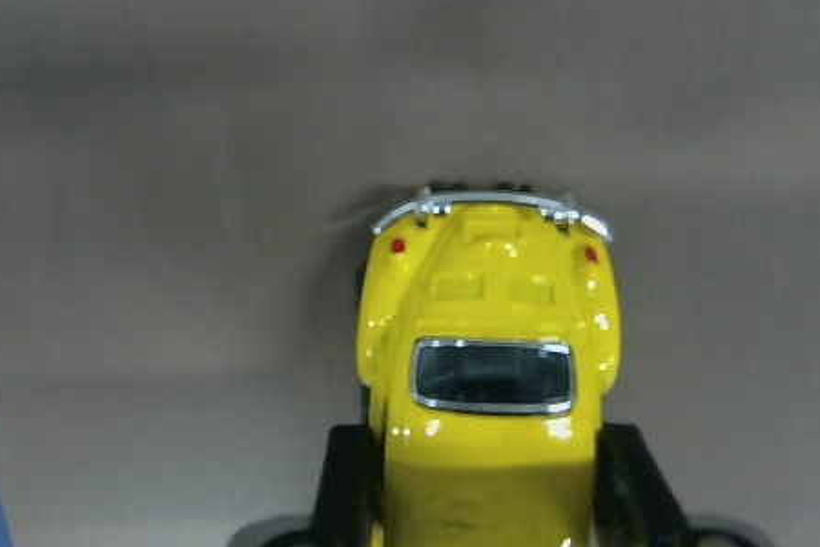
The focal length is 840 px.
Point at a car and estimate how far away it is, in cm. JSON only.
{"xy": [489, 316], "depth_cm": 13.7}
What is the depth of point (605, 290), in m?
0.145
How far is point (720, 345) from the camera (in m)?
0.163
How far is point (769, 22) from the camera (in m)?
0.141
